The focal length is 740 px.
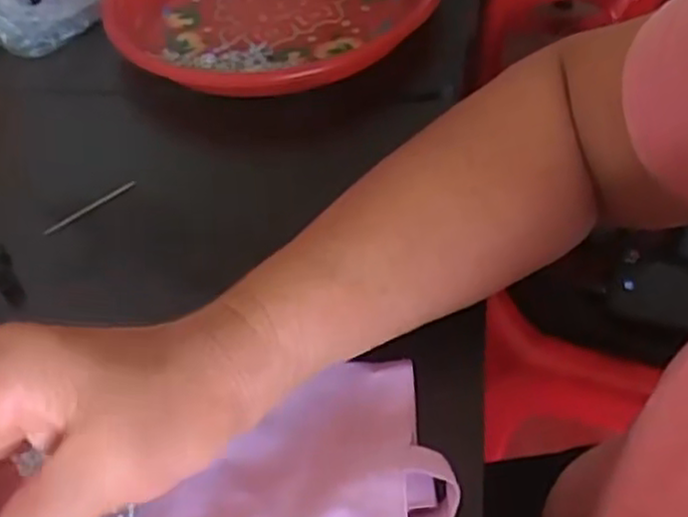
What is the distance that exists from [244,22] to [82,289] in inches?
9.19

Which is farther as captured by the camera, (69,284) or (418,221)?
(69,284)

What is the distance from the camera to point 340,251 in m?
0.29

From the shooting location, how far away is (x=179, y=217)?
1.418ft

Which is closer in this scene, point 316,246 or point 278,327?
point 278,327

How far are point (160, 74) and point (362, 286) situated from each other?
0.826 feet

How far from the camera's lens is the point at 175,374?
0.23 meters

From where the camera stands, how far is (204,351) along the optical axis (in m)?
0.25

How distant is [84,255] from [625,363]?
459 mm

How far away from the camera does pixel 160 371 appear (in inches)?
9.02

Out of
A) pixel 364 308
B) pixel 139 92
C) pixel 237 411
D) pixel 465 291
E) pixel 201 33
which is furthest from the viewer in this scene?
pixel 201 33

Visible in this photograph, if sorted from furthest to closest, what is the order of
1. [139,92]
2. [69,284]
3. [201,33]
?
[201,33]
[139,92]
[69,284]

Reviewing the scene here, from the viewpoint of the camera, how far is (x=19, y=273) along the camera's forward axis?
391 millimetres

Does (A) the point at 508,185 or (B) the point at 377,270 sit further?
(A) the point at 508,185

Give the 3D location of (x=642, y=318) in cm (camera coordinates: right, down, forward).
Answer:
(25.9, 5.1, 66.2)

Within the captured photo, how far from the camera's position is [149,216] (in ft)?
1.40

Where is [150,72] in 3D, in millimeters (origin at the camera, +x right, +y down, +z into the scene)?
(-123, -119, 464)

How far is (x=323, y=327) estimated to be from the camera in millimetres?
278

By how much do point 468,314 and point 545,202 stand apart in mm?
60

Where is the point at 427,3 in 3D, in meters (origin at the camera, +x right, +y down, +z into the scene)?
(0.055, -0.167, 0.483)

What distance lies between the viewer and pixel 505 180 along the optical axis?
1.066 ft

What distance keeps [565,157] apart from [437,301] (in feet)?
0.30

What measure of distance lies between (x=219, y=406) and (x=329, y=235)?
9.1cm
